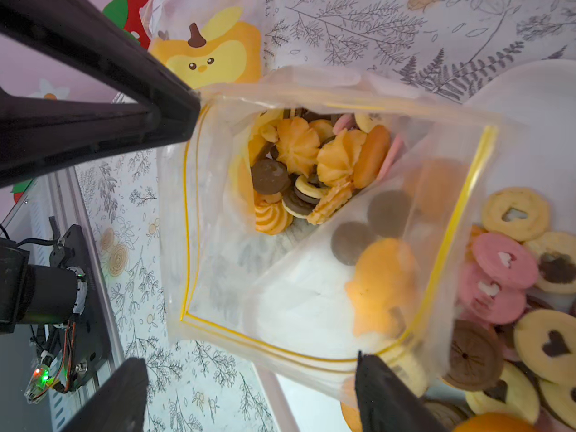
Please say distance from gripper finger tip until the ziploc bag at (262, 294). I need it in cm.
Approximately 15.5 cm
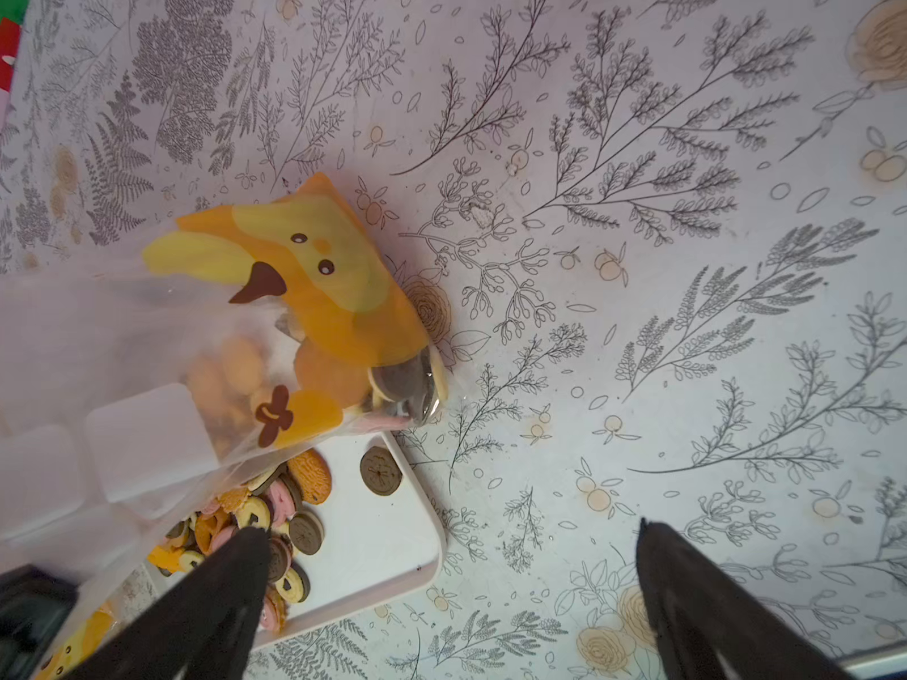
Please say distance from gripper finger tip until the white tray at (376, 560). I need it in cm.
Approximately 22.2 cm
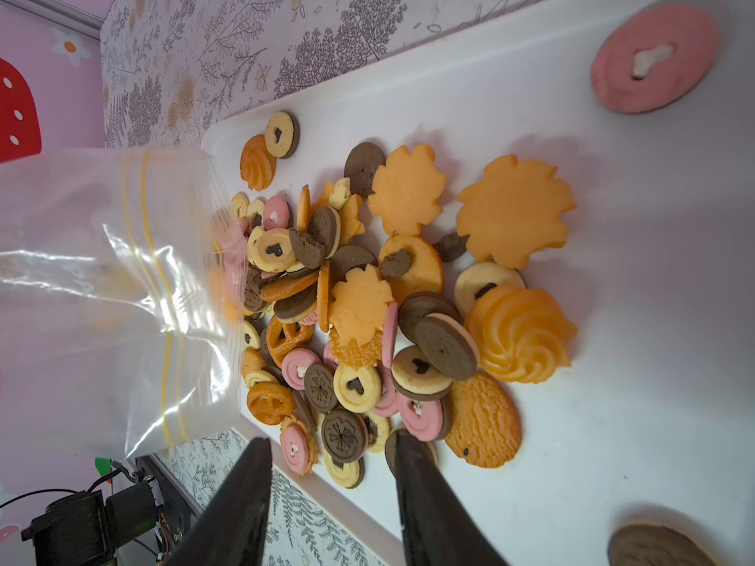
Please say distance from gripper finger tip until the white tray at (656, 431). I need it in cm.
Approximately 12.2 cm
